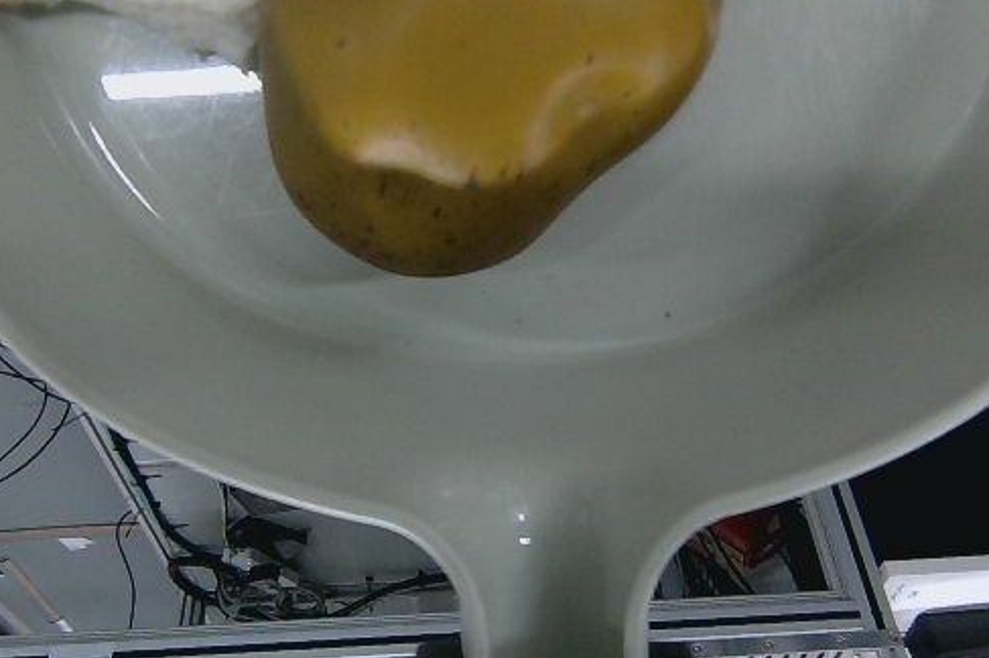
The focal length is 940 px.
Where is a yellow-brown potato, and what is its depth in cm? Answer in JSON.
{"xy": [478, 39], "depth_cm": 14.8}
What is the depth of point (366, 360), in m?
0.203
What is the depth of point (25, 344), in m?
0.149
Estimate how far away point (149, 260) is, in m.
0.192
